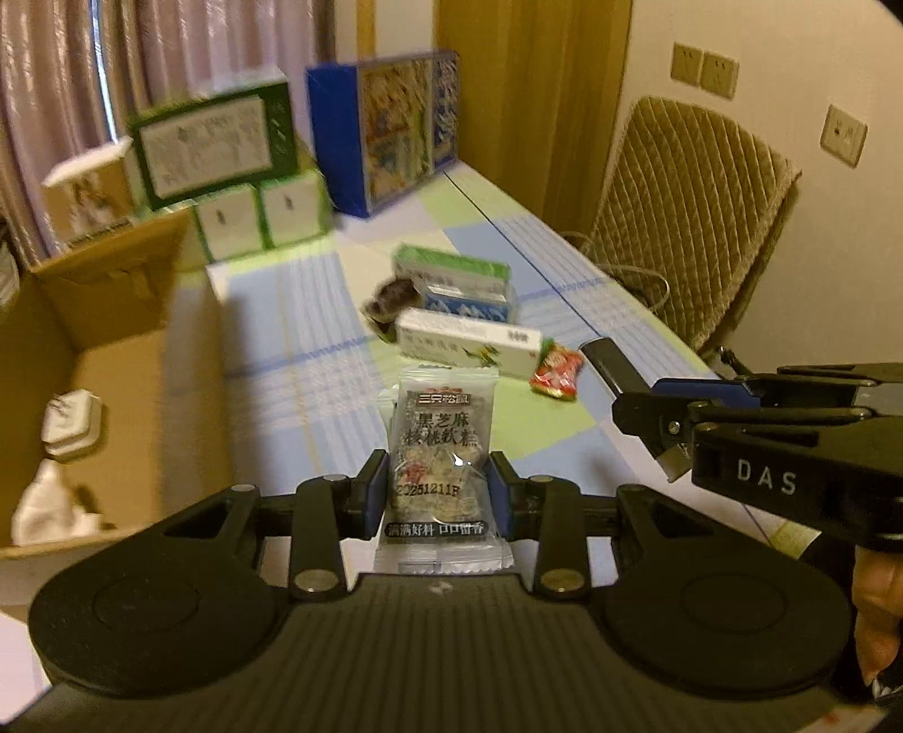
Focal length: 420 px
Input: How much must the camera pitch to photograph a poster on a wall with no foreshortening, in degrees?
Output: about 47°
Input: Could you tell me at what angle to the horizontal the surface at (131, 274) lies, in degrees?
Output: about 90°
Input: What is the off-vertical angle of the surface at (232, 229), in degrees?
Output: about 0°
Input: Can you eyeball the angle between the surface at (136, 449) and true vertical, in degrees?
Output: about 89°
